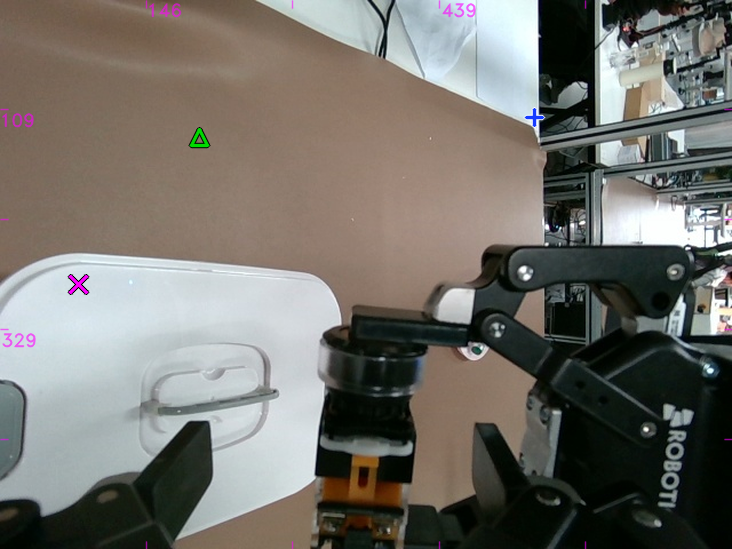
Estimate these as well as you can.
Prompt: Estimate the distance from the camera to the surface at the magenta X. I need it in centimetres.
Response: 31.6

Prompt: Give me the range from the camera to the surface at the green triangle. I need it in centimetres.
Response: 54.0

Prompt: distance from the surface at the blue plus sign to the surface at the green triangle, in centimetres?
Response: 109.4

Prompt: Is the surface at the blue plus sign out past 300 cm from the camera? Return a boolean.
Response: false

